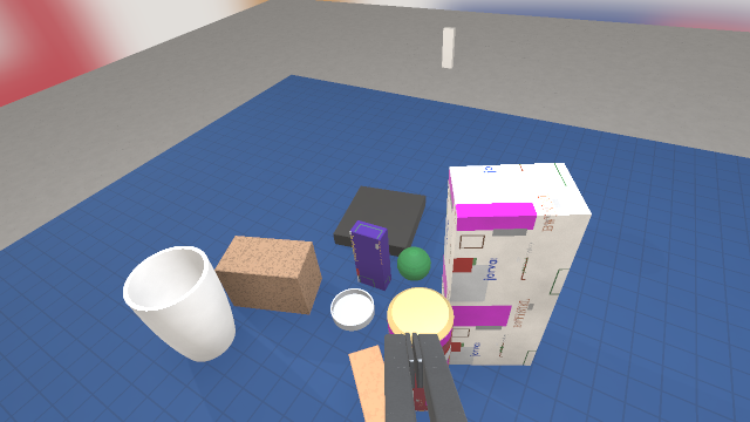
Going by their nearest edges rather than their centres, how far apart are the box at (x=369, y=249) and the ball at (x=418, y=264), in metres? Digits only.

0.009

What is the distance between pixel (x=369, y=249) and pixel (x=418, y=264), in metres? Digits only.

0.067

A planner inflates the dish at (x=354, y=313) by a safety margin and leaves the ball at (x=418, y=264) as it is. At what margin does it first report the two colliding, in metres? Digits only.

0.046

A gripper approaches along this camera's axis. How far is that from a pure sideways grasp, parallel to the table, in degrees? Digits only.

42

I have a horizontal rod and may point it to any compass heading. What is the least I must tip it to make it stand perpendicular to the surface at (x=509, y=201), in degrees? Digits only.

90

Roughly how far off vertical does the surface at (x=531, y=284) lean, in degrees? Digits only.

0

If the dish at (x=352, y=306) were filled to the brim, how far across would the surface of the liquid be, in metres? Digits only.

0.049

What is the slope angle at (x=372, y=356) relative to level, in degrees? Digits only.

0

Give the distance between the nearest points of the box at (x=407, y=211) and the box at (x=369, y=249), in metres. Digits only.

0.035

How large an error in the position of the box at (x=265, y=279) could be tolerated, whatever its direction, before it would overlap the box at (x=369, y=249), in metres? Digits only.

0.049

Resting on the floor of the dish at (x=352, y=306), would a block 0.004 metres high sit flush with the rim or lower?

Yes.

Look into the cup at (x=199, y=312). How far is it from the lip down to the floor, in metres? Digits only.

0.109

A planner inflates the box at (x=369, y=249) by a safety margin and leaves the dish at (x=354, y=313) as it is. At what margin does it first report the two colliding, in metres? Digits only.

0.016

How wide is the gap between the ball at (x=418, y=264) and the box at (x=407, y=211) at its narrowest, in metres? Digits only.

0.007

